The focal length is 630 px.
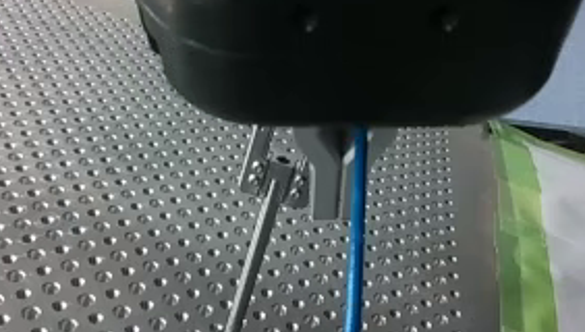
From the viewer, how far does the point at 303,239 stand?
0.432 m

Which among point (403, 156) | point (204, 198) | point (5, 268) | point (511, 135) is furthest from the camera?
point (511, 135)

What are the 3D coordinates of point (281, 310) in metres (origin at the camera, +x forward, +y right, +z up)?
(0.372, -0.007, -0.085)

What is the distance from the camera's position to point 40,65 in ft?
1.790

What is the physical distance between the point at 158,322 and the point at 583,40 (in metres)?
0.760

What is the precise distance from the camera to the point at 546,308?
1.439 ft

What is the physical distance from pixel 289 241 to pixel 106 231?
0.390ft

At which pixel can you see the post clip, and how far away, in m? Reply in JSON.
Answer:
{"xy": [274, 177], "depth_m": 0.274}

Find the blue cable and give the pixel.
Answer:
[353,310]

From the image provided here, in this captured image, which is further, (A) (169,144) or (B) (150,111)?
(B) (150,111)

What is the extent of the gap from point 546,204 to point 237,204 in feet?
0.978

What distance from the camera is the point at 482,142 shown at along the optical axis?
0.656 m

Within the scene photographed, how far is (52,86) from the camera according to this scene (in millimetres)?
524

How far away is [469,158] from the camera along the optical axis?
0.615 metres

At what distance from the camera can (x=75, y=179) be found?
42.5 centimetres

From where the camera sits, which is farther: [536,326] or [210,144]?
[210,144]

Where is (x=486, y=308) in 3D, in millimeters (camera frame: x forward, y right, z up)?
(421, 129, -95)

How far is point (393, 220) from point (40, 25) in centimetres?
39.0

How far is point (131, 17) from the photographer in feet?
2.266
